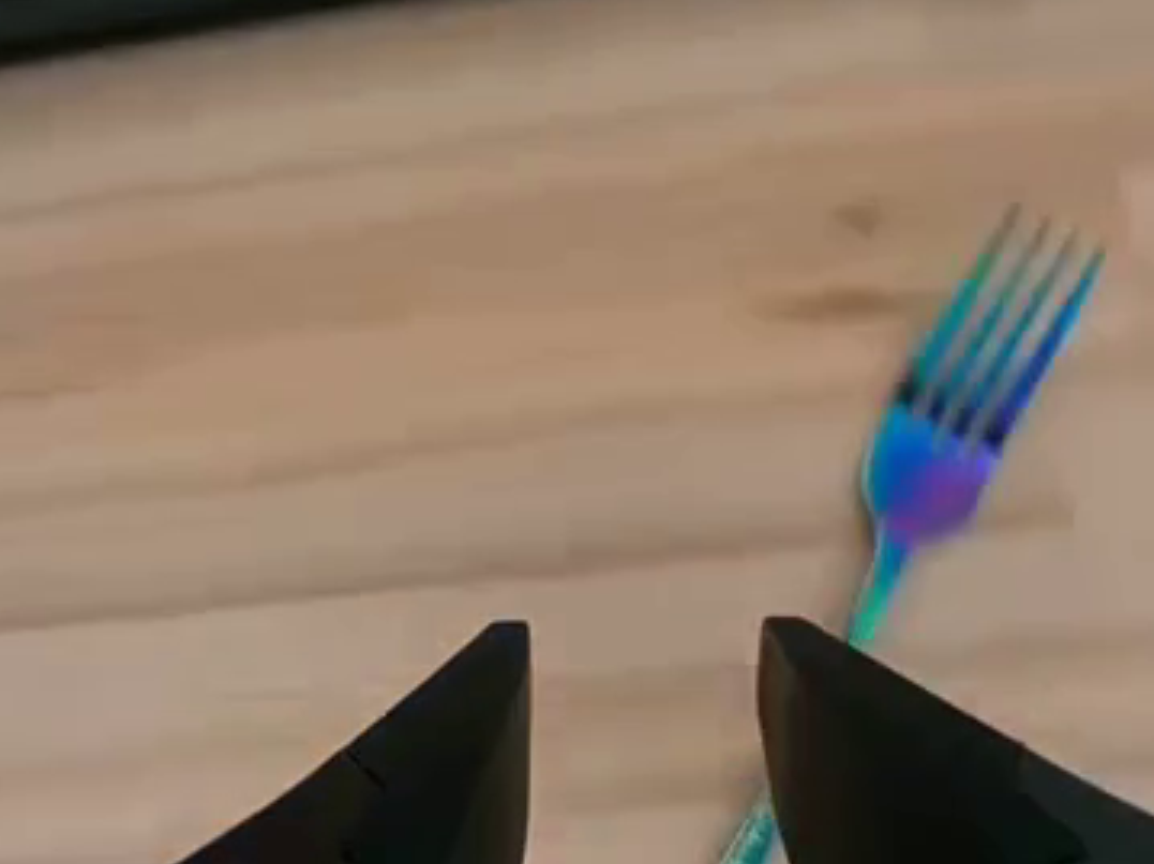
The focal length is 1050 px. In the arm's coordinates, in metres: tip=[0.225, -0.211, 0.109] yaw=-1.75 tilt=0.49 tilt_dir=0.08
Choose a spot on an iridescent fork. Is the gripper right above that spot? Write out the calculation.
Iridescent fork: pixel (991, 345)
Spot straight below the gripper: (679, 626)
Gap right in the picture ≈ 0.067 m
Gap up in the picture ≈ 0.061 m
Picture right, in the arm's axes = (cos(yaw), sin(yaw)) = (cos(-1.75), sin(-1.75)) = (-0.178, -0.984)
Picture up, in the arm's axes = (-sin(yaw), cos(yaw)) = (0.984, -0.178)
Move = gap right × picture right + gap up × picture up = 0.067 × (-0.178, -0.984) + 0.061 × (0.984, -0.178) = (0.048, -0.077) m
Goal = tip + move = (0.225, -0.211) + (0.048, -0.077) = (0.273, -0.288) m
Distance to move = √(0.048² + (-0.077)²) = 0.091 m
Lined up (within 0.02 m)? 0.091 ≥ 0.02, so no
